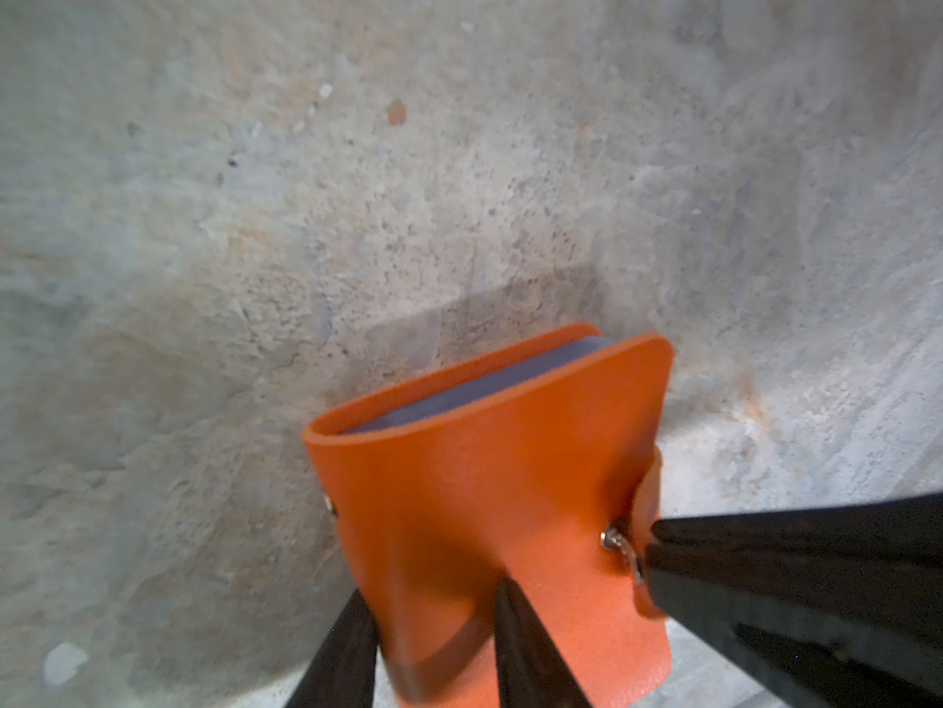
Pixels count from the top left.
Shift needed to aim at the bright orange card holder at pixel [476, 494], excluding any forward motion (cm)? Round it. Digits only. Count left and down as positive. -1, -3
